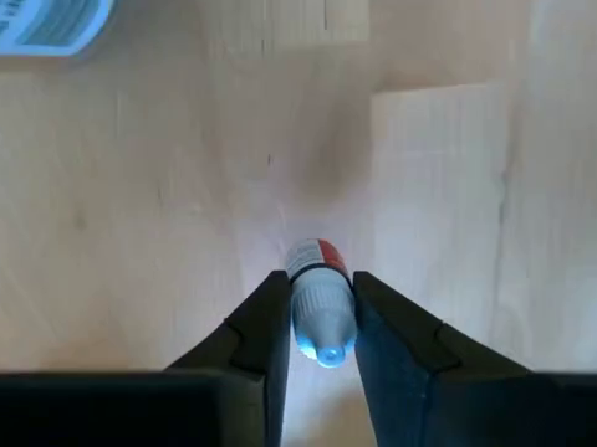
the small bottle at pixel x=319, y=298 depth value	9 cm.
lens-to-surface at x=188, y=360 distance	6 cm.
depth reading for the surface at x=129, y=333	15 cm.
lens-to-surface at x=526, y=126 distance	13 cm.
